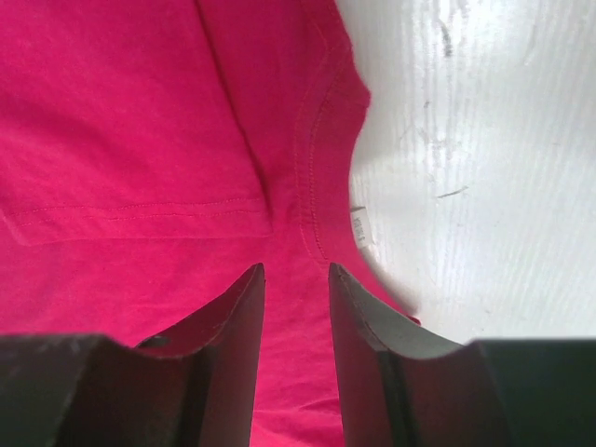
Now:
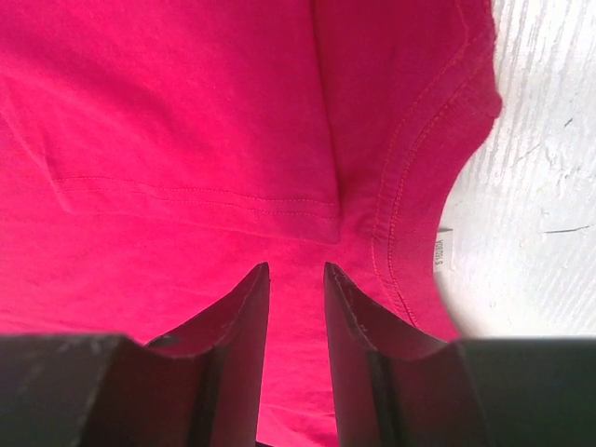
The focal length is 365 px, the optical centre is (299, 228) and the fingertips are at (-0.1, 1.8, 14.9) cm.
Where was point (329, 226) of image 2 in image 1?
[261, 219]
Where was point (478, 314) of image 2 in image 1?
[406, 280]
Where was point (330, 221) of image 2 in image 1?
[260, 214]
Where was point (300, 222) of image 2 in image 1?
[236, 220]
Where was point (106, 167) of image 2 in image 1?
[56, 197]
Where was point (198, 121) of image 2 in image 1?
[132, 143]
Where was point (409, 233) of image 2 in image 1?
[328, 215]
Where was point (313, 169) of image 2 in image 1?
[236, 170]
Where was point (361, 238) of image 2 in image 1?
[292, 227]
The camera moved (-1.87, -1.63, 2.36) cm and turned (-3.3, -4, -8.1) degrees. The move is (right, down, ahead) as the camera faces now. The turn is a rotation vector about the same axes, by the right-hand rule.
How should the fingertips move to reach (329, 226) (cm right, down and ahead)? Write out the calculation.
Same point in image 1: (261, 219)
Lens distortion: small
Without the rotation = (261, 219) rotated by (3.3, 4, 8.1) degrees = (290, 195)
Shift in x = 290 - 329 = -39 px
Pixels from centre = 290 - 299 = -9 px
Depth = (focal length × move right - pixels from centre × move ahead) / shift = (365 × (-1.87) - (-9) × 2.36) / (-39) = (-682.55 - (-21.24)) / (-39) = -661.31 / (-39) = 17.0 cm
Right of the camera = (x - centre x) × depth / focal length = (329 - 299) × 17.0 / 365 = 1.4 cm
Down from the camera = (y - centre y) × depth / focal length = (226 - 228) × 17.0 / 365 = -0.1 cm
Offset = (right, down, depth) - fingertips = (1.4, -0.1, 17.0) - (-0.1, 1.8, 14.9) = (1.5, -1.9, 2.1) cm
Between the fingers? no
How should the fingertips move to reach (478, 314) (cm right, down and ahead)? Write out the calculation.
Same point in image 1: (406, 280)
Lens distortion: small
Without the rotation = (406, 280) rotated by (3.3, 4, 8.1) degrees = (426, 276)
Shift in x = 426 - 478 = -52 px
Pixels from centre = 426 - 299 = 127 px
Depth = (focal length × move right - pixels from centre × move ahead) / shift = (365 × (-1.87) - 127 × 2.36) / (-52) = (-682.55 - 299.72) / (-52) = -982.27 / (-52) = 18.9 cm
Right of the camera = (x - centre x) × depth / focal length = (478 - 299) × 18.9 / 365 = 9.3 cm
Down from the camera = (y - centre y) × depth / focal length = (314 - 228) × 18.9 / 365 = 4.5 cm
Offset = (right, down, depth) - fingertips = (9.3, 4.5, 18.9) - (-0.1, 1.8, 14.9) = (9.4, 2.7, 4.0) cm
Between the fingers? no
